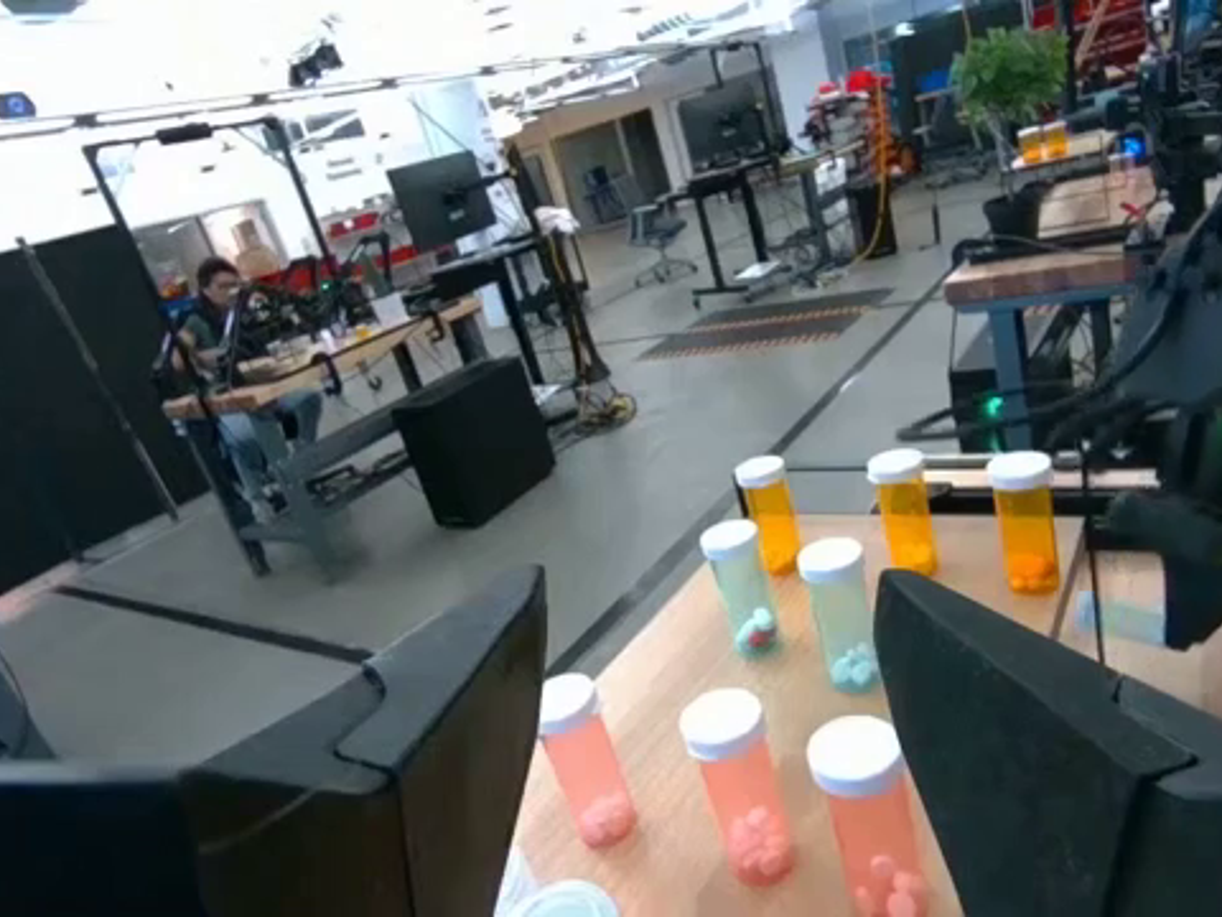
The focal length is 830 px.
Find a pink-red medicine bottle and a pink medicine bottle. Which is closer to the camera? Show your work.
Pink-red medicine bottle: at (576, 739), depth ≈ 28.6 cm
Pink medicine bottle: at (854, 750), depth ≈ 23.4 cm
Compare the depths: 23.4 < 28.6
Answer: pink medicine bottle
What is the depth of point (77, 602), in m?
3.939
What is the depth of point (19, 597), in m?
4.159
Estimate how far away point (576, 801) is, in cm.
29.9
